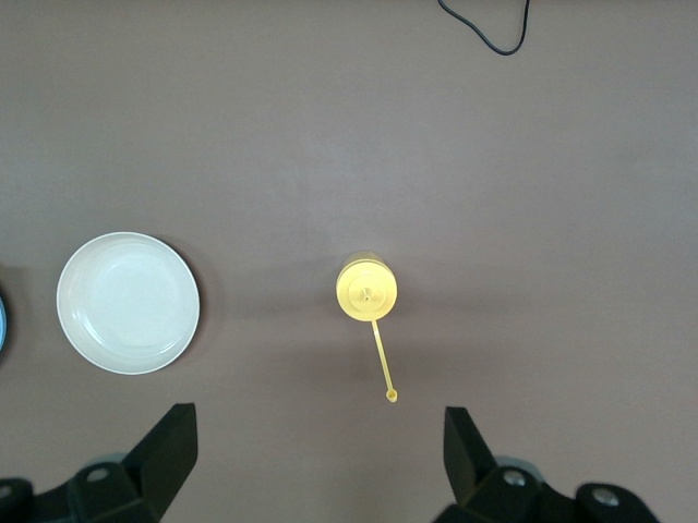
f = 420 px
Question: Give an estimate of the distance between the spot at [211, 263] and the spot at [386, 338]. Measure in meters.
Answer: 0.269 meters

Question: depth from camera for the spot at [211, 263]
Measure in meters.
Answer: 0.592 meters

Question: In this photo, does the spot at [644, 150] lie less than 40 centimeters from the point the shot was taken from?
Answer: No

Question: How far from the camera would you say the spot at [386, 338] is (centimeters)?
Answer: 59.7 centimeters

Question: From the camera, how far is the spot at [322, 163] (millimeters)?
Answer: 579 millimeters

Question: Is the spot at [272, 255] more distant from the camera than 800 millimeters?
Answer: No

